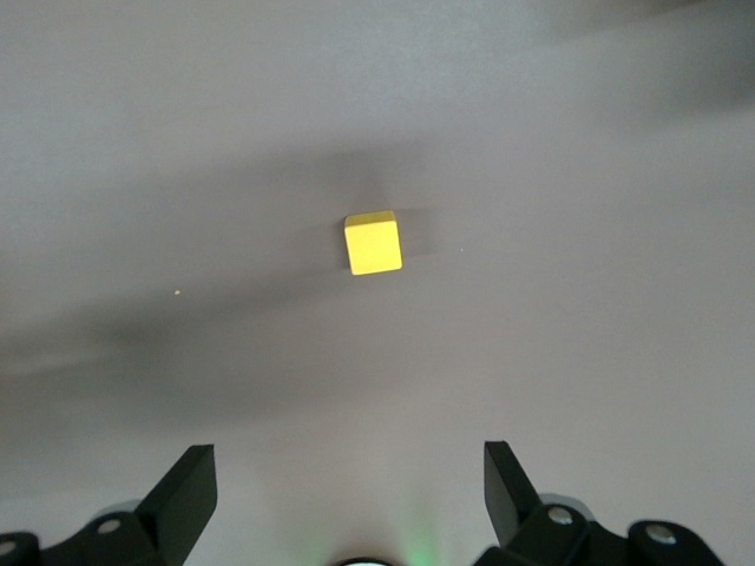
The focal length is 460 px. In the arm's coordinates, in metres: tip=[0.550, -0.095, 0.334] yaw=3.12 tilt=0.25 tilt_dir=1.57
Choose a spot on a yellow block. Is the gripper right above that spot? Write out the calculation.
Yellow block: pixel (374, 242)
Spot straight below the gripper: (363, 239)
Gap right in the image ≈ 0.010 m
Gap up in the image ≈ -0.003 m
Image right, in the arm's axes = (cos(yaw), sin(yaw)) = (cos(3.12), sin(3.12)) = (-1.000, 0.022)
Image up, in the arm's axes = (-sin(yaw), cos(yaw)) = (-0.022, -1.000)
Move = gap right × image right + gap up × image up = 0.010 × (-1.000, 0.022) + (-0.003) × (-0.022, -1.000) = (-0.010, 0.003) m
Target = tip + move = (0.550, -0.095) + (-0.010, 0.003) = (0.540, -0.092) m
Distance to move = √((-0.010)² + 0.003²) = 0.010 m
Lined up (within 0.02 m)? 0.010 < 0.02, so yes
